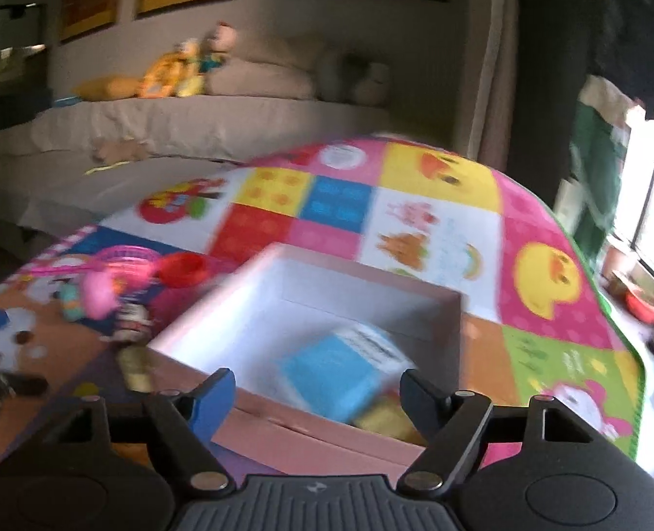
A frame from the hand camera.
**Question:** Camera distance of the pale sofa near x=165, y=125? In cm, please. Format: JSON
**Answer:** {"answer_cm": 140.2}

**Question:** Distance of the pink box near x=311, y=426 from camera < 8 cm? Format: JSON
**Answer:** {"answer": false}

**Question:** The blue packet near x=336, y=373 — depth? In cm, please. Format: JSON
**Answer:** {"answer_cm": 24.5}

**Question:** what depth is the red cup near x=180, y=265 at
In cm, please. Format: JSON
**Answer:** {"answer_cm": 41.9}

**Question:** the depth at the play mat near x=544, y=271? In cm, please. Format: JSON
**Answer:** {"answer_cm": 46.7}

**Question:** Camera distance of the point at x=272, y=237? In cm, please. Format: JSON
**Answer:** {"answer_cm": 48.8}

